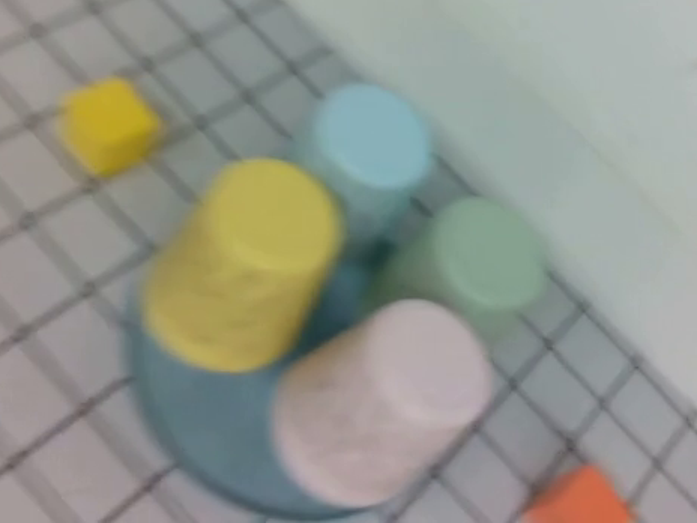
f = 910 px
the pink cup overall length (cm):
11.0
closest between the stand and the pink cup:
pink cup
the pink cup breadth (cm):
6.9
